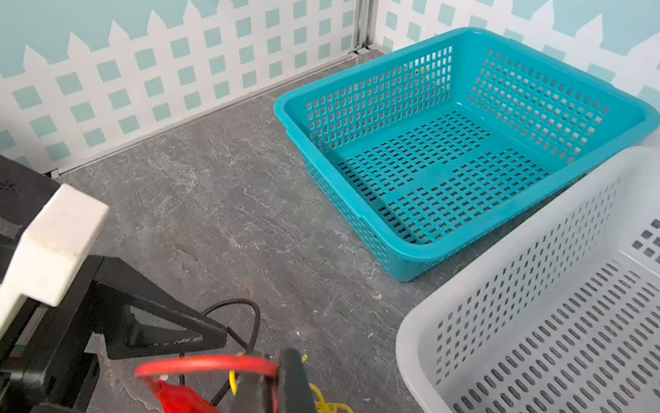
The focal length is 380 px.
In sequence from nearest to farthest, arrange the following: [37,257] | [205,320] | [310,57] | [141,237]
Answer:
[37,257]
[205,320]
[141,237]
[310,57]

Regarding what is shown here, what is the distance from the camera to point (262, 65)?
0.707m

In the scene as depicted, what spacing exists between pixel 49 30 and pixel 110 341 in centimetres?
46.2

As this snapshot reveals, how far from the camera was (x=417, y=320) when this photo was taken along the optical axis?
288 millimetres

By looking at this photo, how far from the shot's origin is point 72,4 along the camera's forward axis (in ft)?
1.485

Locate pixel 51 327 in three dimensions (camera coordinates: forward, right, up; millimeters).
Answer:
(169, -133, -55)

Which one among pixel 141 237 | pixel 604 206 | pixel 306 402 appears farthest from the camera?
pixel 141 237

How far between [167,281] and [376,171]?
0.971 ft

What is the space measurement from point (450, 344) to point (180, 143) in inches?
17.45

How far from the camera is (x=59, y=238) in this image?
120 mm

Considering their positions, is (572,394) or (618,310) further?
(618,310)

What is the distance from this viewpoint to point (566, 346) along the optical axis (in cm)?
38.9

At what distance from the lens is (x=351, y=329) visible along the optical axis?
392mm

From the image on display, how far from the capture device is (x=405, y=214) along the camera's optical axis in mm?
481

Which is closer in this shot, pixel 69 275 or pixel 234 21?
pixel 69 275

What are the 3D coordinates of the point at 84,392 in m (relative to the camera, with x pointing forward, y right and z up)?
(0.205, -0.139, -0.098)

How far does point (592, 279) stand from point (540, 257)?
108 millimetres

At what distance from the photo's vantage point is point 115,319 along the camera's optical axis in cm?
21.4

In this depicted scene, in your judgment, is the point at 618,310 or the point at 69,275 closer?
the point at 69,275

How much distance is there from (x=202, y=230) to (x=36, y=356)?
0.301 meters

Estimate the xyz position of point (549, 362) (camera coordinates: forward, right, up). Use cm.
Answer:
(38.4, 18.9, -12.6)

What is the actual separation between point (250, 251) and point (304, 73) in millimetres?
430

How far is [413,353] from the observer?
0.276 m
